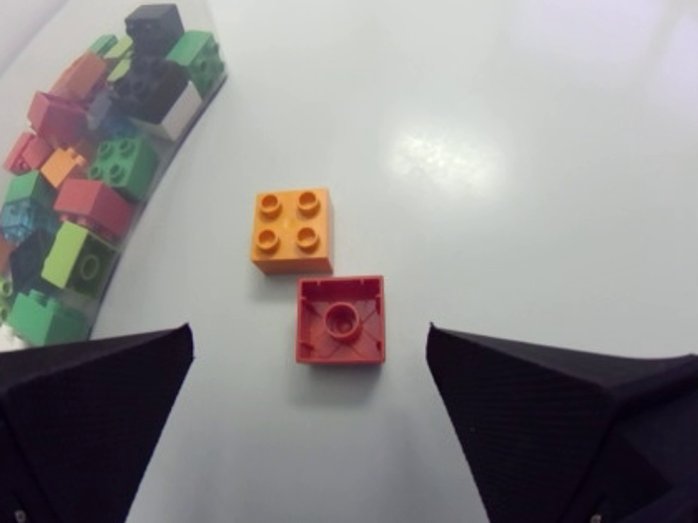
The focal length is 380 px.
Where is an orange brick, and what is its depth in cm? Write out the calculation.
Position in the image: (293, 211)
Edges: (254, 232), (330, 229)
Size in the image = sqrt((330 - 254)^2 + (232 - 229)^2) = 76 px
Real size: about 3.1 cm
Distance = focal length * real size / size in the image = 380 * 3.1 / 76 = 15.5 cm
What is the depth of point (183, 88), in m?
0.191
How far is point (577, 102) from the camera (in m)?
0.171
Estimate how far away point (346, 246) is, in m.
0.166
